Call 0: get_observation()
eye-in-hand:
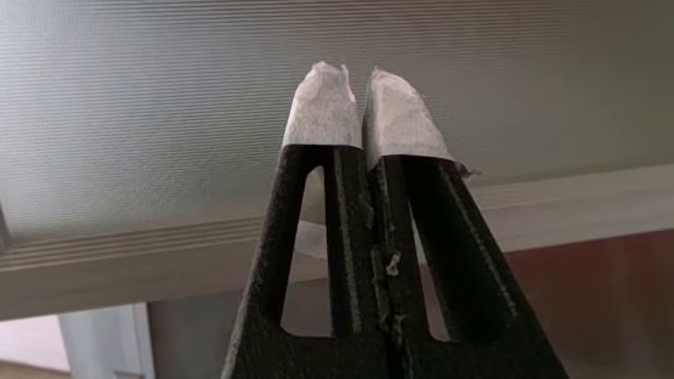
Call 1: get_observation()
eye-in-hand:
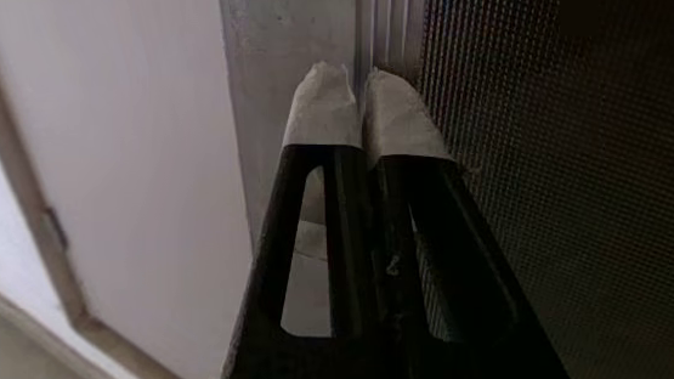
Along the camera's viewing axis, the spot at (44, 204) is 1147mm out.
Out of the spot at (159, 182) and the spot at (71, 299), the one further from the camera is the spot at (71, 299).
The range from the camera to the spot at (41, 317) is 1453mm.
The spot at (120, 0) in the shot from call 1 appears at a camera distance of 682mm.
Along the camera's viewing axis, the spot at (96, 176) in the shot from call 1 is 970mm out.
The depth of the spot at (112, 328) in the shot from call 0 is 614mm.
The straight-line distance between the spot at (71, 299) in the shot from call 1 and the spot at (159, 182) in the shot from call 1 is 544mm.
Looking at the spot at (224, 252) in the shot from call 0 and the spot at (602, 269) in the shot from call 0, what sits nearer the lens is the spot at (224, 252) in the shot from call 0.
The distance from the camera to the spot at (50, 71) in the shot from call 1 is 856mm.
